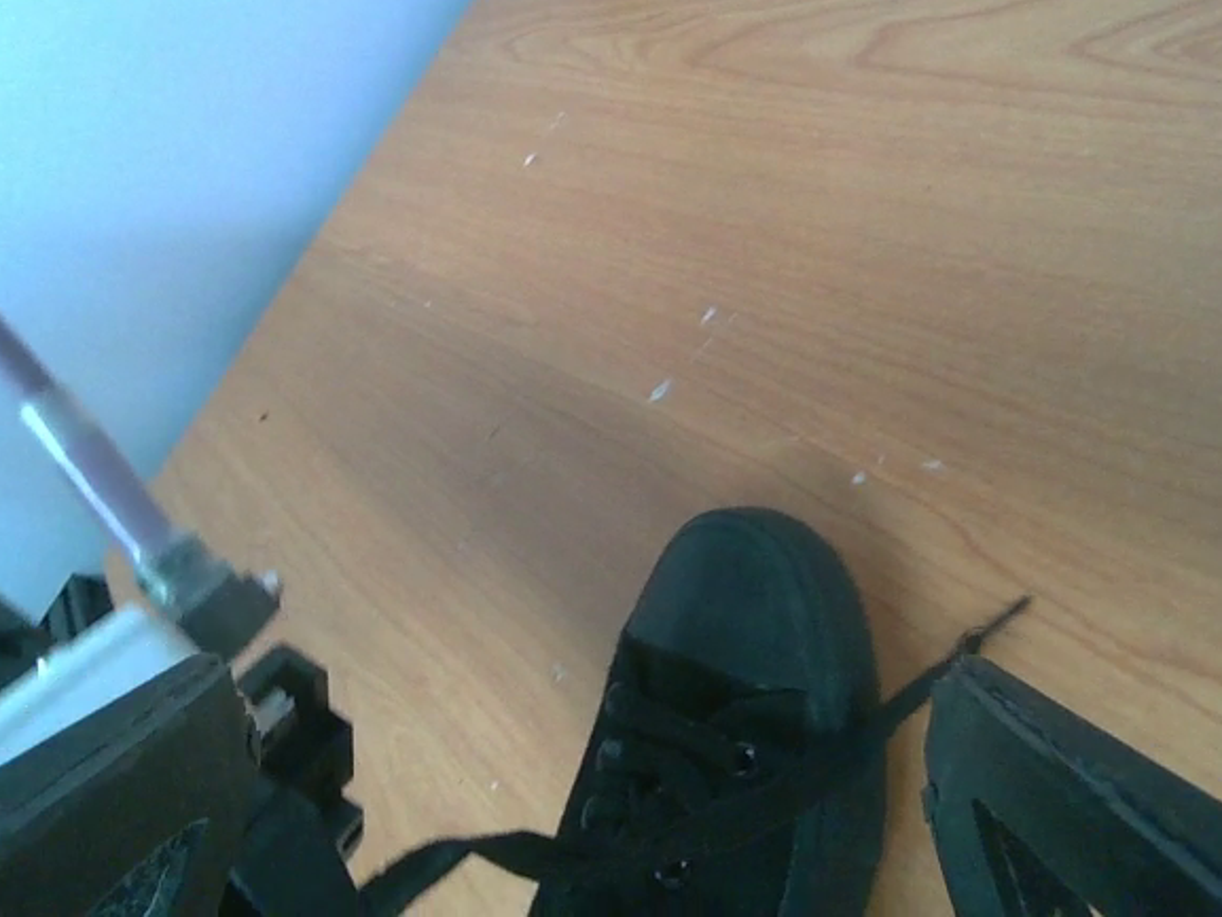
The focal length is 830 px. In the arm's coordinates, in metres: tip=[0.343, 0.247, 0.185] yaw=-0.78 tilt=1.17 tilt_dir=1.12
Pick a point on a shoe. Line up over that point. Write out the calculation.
Shoe: pixel (727, 795)
Where the gripper would land: (1004, 856)
Gap right in the picture ~ -0.055 m
Gap up in the picture ~ 0.014 m
Picture right, in the arm's axes = (cos(yaw), sin(yaw)) = (cos(-0.78), sin(-0.78)) = (0.711, -0.703)
Picture up, in the arm's axes = (-sin(yaw), cos(yaw)) = (0.703, 0.711)
Move = gap right * picture right + gap up * picture up = -0.055 * (0.711, -0.703) + 0.014 * (0.703, 0.711) = (-0.029, 0.049) m
New position = tip + move = (0.343, 0.247) + (-0.029, 0.049) = (0.314, 0.296) m
Length of the move = sqrt((-0.029)**2 + 0.049**2) = 0.057 m
Lined up before moving (within 0.02 m)? 0.057 >= 0.02, so no
